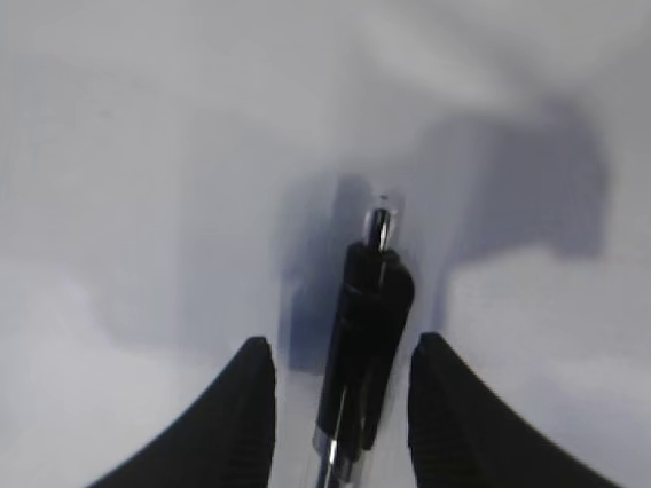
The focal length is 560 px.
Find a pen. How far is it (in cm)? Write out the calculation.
Pixel: (377, 289)
Edges: (326, 361), (388, 372)
Apparent size = sqrt((388 - 326)^2 + (372 - 361)^2) = 63 px
Real size ≈ 1.4 cm
Distance from the camera = focal length * real size / apparent size = 560 * 1.4 / 63 = 12.4 cm
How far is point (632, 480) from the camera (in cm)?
14.2
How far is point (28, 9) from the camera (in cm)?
11.4
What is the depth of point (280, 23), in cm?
11.3
